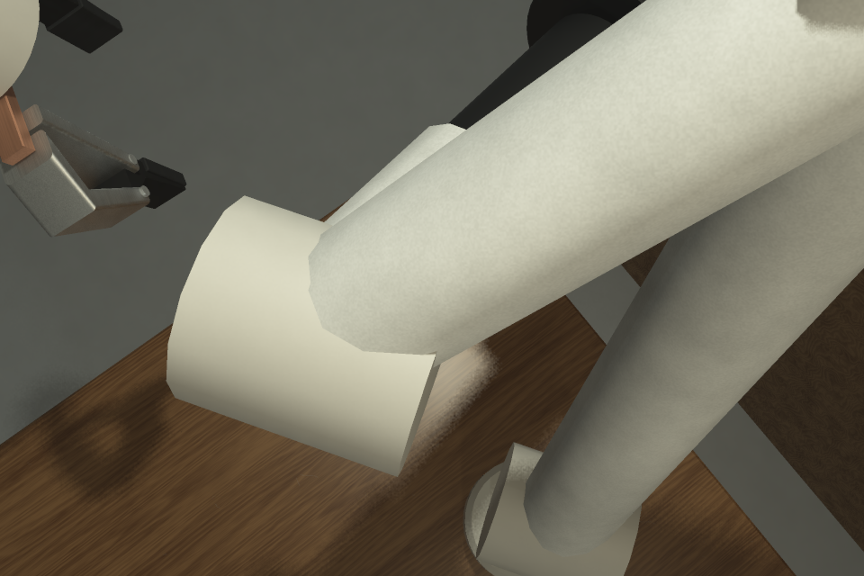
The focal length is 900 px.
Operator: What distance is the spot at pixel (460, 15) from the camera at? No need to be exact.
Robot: approximately 62 in
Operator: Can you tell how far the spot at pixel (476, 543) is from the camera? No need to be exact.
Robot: approximately 23 in
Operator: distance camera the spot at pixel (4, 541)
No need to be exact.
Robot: approximately 24 in
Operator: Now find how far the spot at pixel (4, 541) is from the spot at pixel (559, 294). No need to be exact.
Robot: approximately 21 in
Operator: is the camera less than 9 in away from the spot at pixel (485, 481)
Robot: no
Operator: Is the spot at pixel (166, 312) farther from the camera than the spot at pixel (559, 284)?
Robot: yes
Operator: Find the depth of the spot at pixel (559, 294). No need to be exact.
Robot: approximately 8 in
